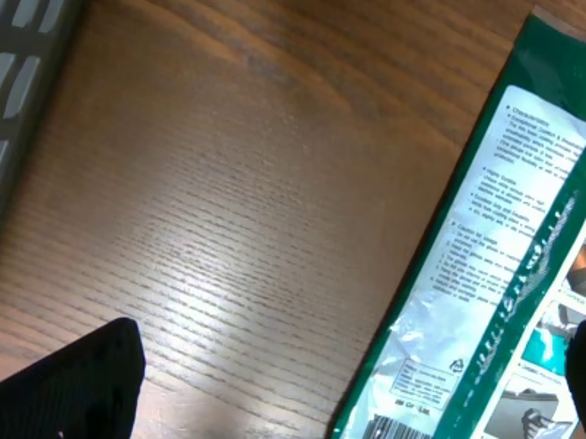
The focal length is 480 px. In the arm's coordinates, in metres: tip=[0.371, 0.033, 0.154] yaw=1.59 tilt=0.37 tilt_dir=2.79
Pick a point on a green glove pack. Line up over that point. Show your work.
Green glove pack: at (553, 265)
Going straight down, the gripper lands at: (307, 208)
Gap right in the image: about 0.132 m
Gap up in the image: about -0.031 m
Image right, in the arm's axes = (cos(yaw), sin(yaw)) = (cos(1.59), sin(1.59)) = (-0.019, 1.000)
Image up, in the arm's axes = (-sin(yaw), cos(yaw)) = (-1.000, -0.019)
Move = gap right * image right + gap up * image up = 0.132 * (-0.019, 1.000) + (-0.031) * (-1.000, -0.019) = (0.028, 0.133) m
Target = tip + move = (0.371, 0.033) + (0.028, 0.133) = (0.399, 0.166) m
Distance to move = sqrt(0.028^2 + 0.133^2) = 0.136 m
Lined up before the move (within 0.02 m)? 0.136 >= 0.02, so no
